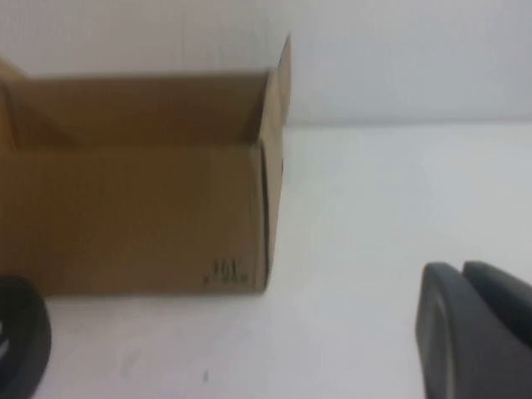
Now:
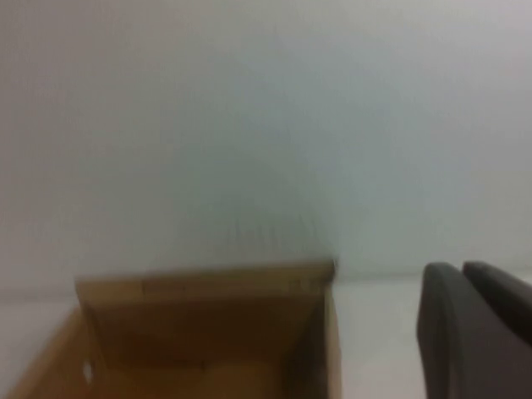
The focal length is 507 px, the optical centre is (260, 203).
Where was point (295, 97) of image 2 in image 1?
out of view
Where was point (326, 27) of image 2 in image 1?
out of view
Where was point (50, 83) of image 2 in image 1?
out of view
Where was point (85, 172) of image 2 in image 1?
out of view
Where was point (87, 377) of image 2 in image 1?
out of view
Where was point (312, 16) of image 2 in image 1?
out of view
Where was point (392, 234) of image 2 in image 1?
[337, 58]
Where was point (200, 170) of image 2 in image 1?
out of view
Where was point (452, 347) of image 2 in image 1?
on the gripper
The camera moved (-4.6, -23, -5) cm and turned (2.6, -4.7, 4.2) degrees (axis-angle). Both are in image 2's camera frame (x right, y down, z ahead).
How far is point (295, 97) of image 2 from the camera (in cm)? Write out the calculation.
In image 1: out of view, so can't triangulate
Estimated depth ≈ 66.6 cm
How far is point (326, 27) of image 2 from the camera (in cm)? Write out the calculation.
In image 1: out of view, so can't triangulate
Estimated depth ≈ 61.9 cm
